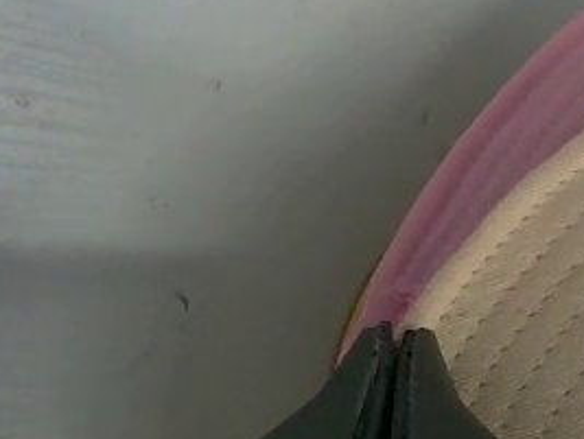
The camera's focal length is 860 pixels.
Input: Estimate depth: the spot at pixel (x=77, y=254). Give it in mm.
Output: 204 millimetres
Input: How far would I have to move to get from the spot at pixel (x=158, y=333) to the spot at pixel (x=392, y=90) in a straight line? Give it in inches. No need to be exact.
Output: 4 inches
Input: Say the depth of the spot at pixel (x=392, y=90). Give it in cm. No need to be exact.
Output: 25 centimetres
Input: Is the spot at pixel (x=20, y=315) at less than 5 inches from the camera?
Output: no
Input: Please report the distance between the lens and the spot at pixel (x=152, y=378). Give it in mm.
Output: 218 millimetres
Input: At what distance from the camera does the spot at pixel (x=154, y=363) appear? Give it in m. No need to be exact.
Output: 0.22 metres
